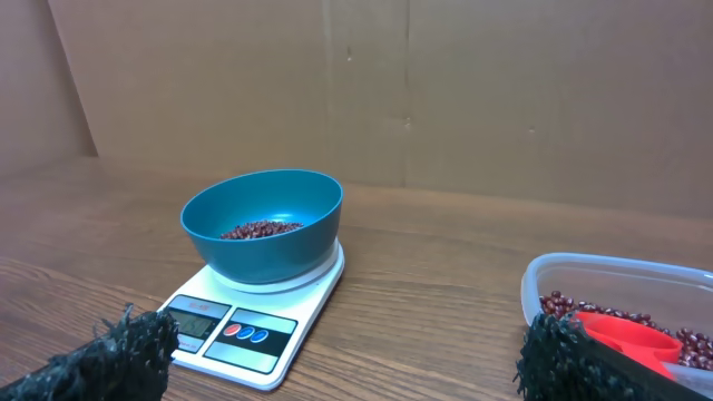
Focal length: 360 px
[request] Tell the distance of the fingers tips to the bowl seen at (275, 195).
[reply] 15.0 inches
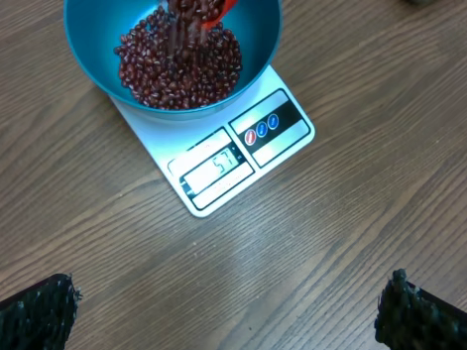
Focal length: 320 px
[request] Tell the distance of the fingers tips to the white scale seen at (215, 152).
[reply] 9.0 inches
